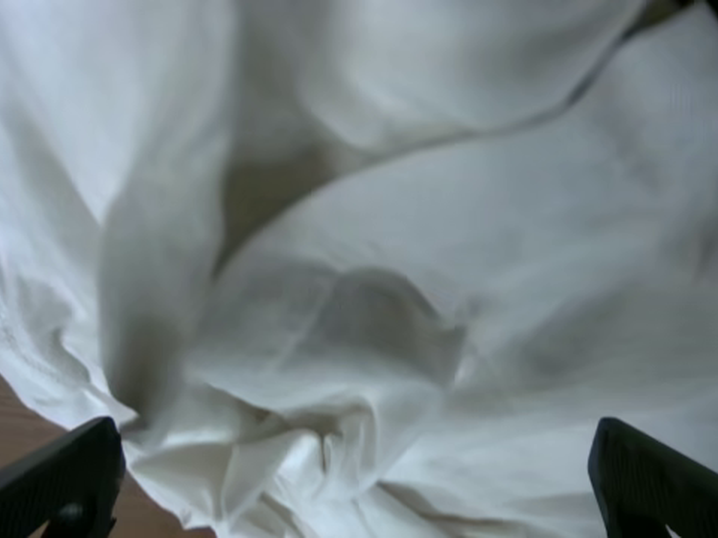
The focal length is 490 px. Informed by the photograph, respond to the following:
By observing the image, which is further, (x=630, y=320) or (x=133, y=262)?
(x=630, y=320)

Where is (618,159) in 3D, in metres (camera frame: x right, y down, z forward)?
(0.058, -0.025, 0.108)

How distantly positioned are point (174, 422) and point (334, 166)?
98 mm

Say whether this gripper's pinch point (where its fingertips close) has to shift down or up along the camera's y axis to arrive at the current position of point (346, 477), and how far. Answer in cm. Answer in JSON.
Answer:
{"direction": "down", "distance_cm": 3.8}

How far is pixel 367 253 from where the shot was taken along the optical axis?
4.90 inches

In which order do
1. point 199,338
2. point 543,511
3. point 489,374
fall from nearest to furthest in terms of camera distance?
point 199,338 < point 489,374 < point 543,511

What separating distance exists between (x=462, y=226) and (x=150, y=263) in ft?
0.25

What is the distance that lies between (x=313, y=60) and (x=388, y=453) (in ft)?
0.41

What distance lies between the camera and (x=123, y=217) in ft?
0.37

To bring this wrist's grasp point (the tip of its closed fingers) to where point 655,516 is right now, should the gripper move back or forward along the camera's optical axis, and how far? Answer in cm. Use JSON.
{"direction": "back", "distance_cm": 1.9}

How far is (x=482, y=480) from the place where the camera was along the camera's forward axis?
196mm

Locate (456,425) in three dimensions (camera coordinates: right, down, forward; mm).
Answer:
(34, 54, 166)

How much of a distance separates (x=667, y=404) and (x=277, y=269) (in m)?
0.14

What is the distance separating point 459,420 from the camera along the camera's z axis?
0.17 metres

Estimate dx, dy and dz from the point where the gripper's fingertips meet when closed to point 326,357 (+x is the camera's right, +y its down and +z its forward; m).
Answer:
(-0.008, -0.009, 0.042)

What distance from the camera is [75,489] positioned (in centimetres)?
8.0

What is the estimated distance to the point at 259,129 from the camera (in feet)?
0.34

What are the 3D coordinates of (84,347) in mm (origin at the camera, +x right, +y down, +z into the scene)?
(-80, 23, 141)

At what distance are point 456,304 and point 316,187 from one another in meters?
0.05

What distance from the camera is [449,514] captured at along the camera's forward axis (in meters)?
0.21

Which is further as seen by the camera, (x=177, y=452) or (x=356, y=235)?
(x=177, y=452)

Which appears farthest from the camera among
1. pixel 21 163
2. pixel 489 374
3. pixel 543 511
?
pixel 543 511

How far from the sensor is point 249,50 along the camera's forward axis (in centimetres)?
9.3

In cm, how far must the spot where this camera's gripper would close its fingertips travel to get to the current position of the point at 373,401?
5.7

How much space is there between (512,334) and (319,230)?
68 mm

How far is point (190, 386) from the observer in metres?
0.14
